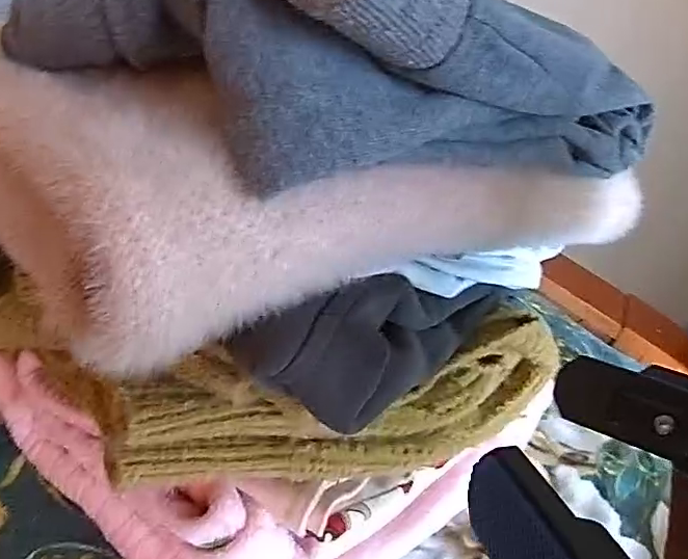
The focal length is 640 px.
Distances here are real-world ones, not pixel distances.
> Quick check: how far is the spot at x=551, y=348 from the spot at x=139, y=442?
22.8 centimeters
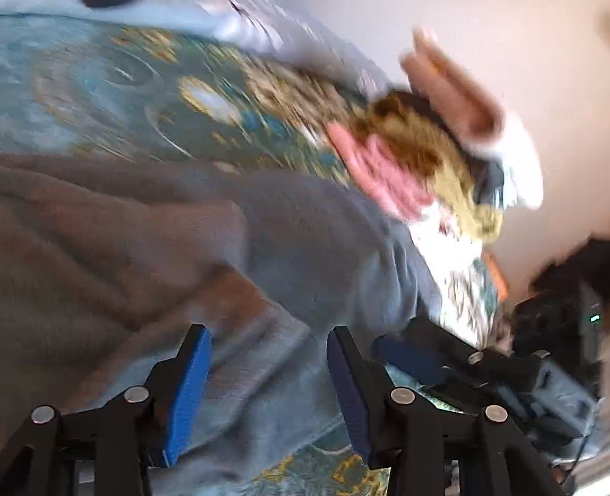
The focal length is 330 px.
> Quick check: how far is the spot at x=469, y=219 from the spot at x=97, y=8?
61.0 centimeters
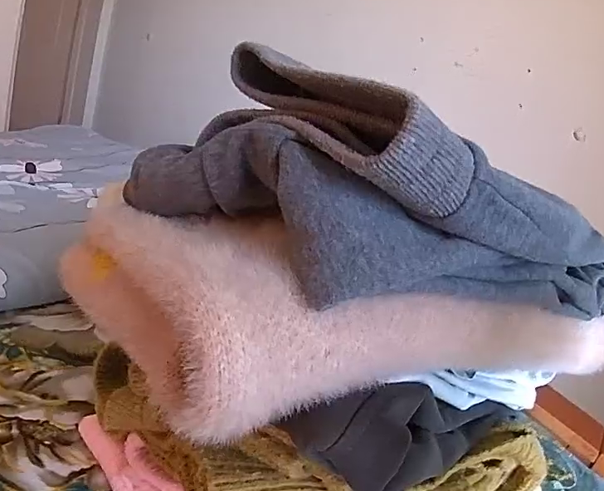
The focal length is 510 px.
> Quick check: how far is the spot at x=300, y=138 from the spot at x=333, y=2?
207.1 centimeters
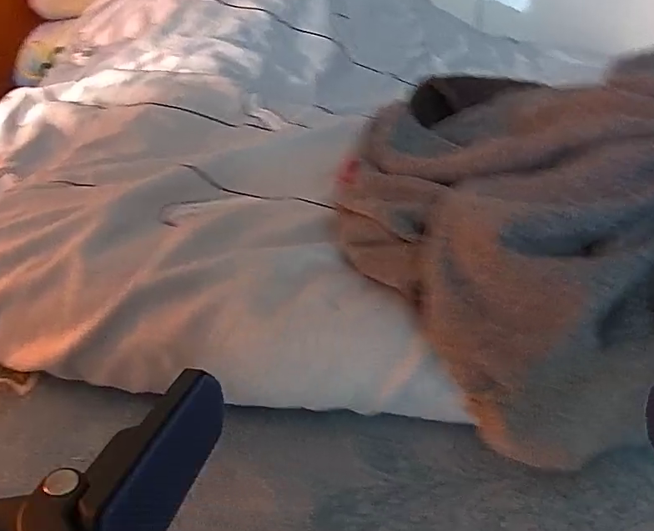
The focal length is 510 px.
> Quick check: how far is the spot at x=188, y=237 from the spot at x=479, y=26?
130.5 centimeters
